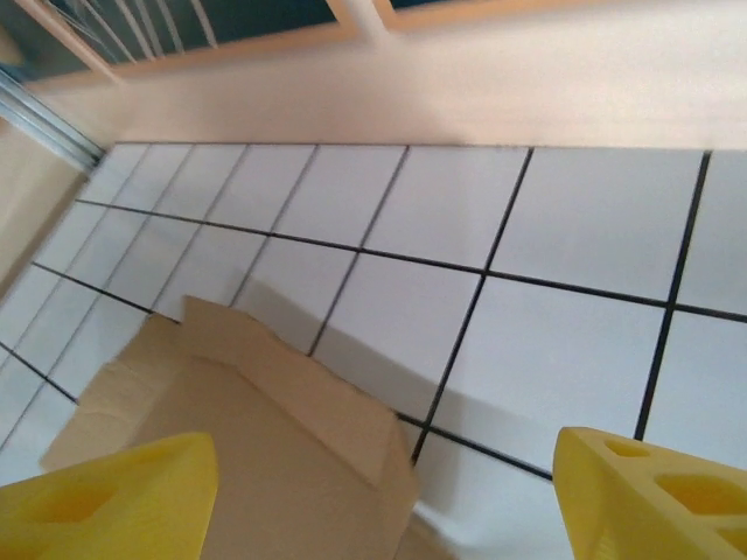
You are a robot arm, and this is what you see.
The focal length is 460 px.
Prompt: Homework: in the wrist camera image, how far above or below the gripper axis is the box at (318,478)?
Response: down by 15.4 centimetres

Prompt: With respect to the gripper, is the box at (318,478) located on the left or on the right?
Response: left

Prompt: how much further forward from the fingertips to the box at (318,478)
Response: 12.6 centimetres

